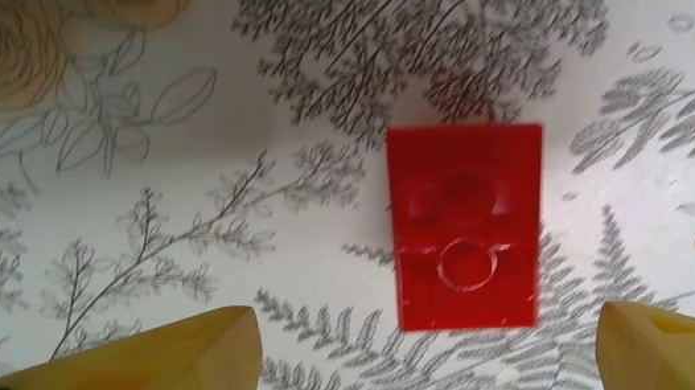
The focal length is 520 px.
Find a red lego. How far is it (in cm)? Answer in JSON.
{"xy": [465, 225], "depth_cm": 10.8}
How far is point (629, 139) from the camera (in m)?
0.128
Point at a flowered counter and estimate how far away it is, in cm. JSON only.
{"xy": [679, 19], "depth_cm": 11.9}
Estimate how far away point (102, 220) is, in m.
0.135
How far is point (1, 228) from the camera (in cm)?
13.6
